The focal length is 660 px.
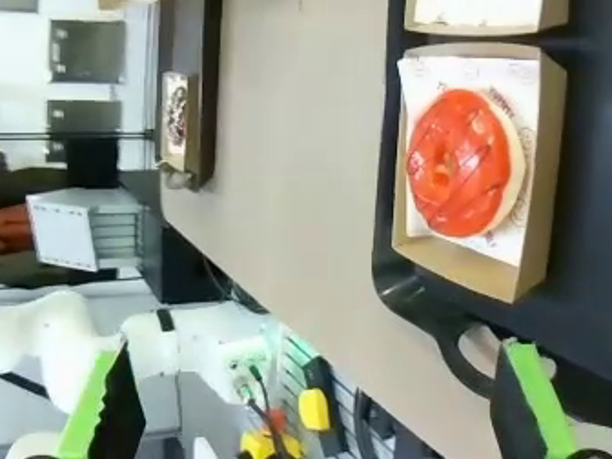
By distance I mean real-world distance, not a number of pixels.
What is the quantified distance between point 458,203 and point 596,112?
0.105 metres

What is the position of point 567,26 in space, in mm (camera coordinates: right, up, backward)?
(154, 117, -353)

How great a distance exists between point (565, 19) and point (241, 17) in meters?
0.558

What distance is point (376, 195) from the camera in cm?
51.3

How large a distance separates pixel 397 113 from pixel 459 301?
14.6cm

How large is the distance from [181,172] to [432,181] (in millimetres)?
688

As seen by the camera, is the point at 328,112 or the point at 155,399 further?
the point at 155,399

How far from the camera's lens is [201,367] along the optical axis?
1.121 metres

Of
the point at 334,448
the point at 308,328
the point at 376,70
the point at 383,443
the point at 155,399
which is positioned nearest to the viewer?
the point at 376,70

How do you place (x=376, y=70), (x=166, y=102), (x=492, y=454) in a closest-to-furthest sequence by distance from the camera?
1. (x=492, y=454)
2. (x=376, y=70)
3. (x=166, y=102)

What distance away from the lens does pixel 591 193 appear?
35.0 cm

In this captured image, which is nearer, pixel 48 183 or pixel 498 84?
pixel 498 84

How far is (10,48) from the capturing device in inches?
156.66

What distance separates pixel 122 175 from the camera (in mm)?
2625

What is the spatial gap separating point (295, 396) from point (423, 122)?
28.65 inches

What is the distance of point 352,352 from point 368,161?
183 millimetres

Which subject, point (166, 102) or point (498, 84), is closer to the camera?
point (498, 84)

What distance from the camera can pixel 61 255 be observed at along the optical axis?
2178 millimetres

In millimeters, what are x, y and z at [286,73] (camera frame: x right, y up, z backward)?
(-21, 170, -710)

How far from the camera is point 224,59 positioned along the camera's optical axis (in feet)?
2.926

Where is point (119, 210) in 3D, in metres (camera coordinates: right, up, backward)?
(-0.617, 0.058, -2.127)

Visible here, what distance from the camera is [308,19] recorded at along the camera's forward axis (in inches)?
25.99

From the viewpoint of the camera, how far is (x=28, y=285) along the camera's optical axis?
415.6 centimetres
